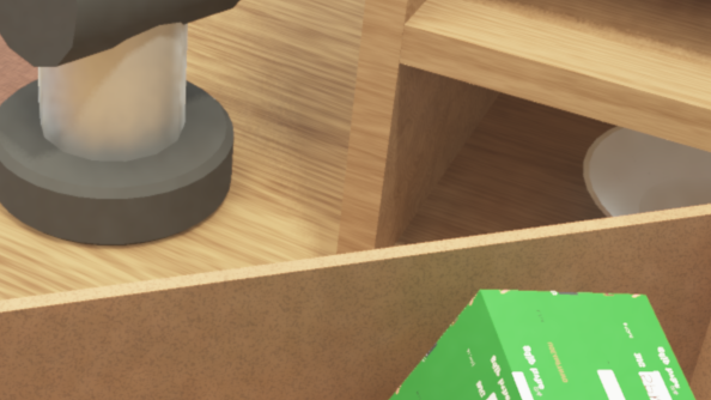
Question: How far off is pixel [382, 128] from whoever took this picture?
a. 7 inches
b. 10 inches
c. 15 inches
d. 23 inches
Answer: d

Question: Is pixel [651, 325] more in the foreground than pixel [101, 268]?
a. No
b. Yes
Answer: b

Question: between pixel [608, 286] and pixel [698, 156] which is further from camera
a. pixel [608, 286]
b. pixel [698, 156]
Answer: b

Question: Report the depth value at pixel [110, 292].
a. 29 inches
b. 18 inches
c. 79 inches
d. 48 inches
Answer: b

